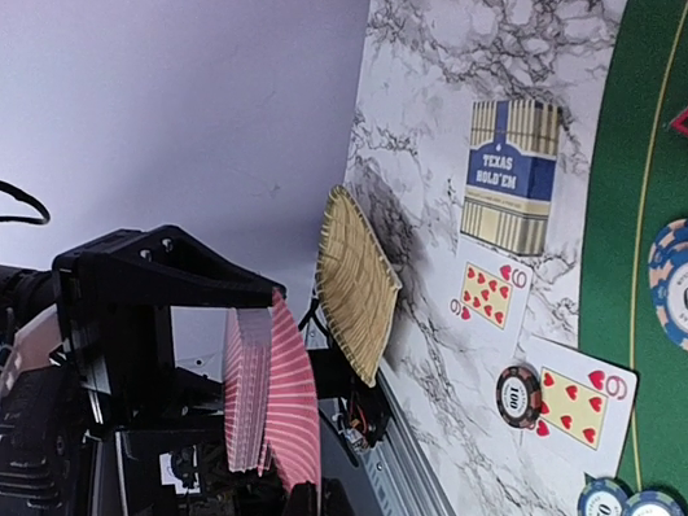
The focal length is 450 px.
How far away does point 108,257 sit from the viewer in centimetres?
16.5

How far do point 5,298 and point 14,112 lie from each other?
1.368 feet

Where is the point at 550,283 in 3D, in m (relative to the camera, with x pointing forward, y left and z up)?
(0.244, -0.122, -0.014)

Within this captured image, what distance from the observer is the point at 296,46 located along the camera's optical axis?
20.81 inches

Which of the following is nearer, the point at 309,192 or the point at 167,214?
the point at 167,214

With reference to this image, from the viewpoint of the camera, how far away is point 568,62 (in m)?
0.220

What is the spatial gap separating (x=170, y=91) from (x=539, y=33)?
0.443m

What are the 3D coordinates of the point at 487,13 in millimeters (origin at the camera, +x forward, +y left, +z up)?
(285, -108, 179)

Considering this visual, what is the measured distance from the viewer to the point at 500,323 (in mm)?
287

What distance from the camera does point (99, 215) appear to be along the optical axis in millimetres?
564

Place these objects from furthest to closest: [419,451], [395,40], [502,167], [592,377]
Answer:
[395,40], [419,451], [502,167], [592,377]

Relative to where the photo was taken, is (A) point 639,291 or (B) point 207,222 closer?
(A) point 639,291

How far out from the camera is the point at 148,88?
0.501 m

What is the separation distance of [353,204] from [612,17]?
1.036ft

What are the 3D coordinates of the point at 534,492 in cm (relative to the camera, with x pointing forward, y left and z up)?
(23.9, -12.3, -14.6)

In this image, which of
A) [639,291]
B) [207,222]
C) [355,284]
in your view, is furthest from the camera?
[207,222]

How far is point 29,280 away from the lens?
20.0 centimetres

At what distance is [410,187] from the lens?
0.415 metres

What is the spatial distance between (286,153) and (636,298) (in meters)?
0.501

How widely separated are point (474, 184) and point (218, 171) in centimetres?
40.5

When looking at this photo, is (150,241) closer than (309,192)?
Yes

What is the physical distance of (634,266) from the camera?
0.606ft

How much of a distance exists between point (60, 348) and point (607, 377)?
27.0cm
